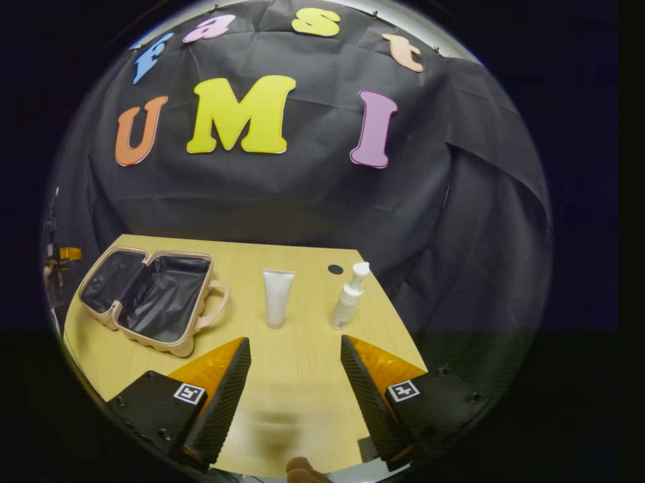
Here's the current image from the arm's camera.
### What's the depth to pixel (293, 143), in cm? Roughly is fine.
68 cm

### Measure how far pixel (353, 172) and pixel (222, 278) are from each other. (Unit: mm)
609 mm

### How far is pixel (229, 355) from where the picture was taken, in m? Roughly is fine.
0.11 m

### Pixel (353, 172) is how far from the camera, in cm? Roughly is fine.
78 cm

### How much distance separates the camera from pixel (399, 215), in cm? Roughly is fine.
92 cm

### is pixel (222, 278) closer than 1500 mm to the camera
yes

